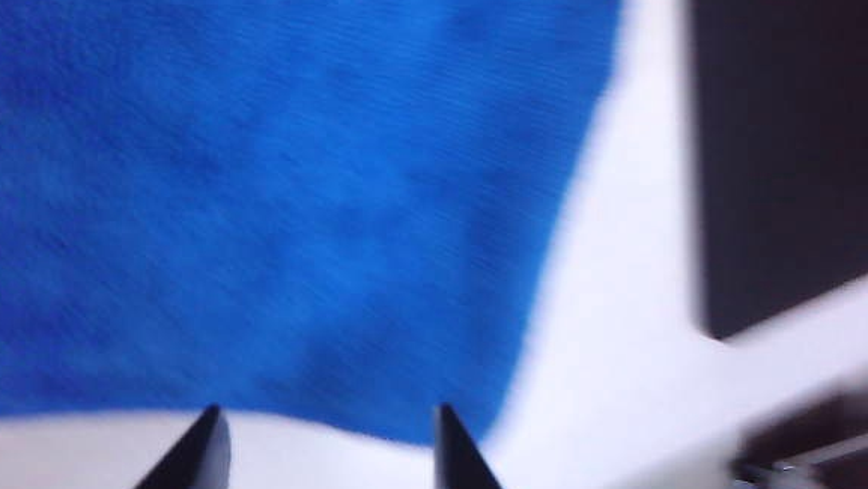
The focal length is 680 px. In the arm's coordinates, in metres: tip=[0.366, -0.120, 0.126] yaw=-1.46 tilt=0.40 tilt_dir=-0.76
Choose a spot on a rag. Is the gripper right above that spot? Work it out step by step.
Rag: pixel (251, 88)
Going straight down, the gripper lands at: (264, 201)
Error right in the image ≈ -0.002 m
Error up in the image ≈ 0.029 m
Image right, in the arm's axes = (cos(yaw), sin(yaw)) = (cos(-1.46), sin(-1.46)) = (0.111, -0.994)
Image up, in the arm's axes = (-sin(yaw), cos(yaw)) = (0.994, 0.111)
Move = error right × image right + error up × image up = -0.002 × (0.111, -0.994) + 0.029 × (0.994, 0.111) = (0.029, 0.005) m
Goal = tip + move = (0.366, -0.120) + (0.029, 0.005) = (0.395, -0.115) m
Length of the move = √(0.029² + 0.005²) = 0.029 m
Lined up (within 0.02 m)? 0.029 ≥ 0.02, so no
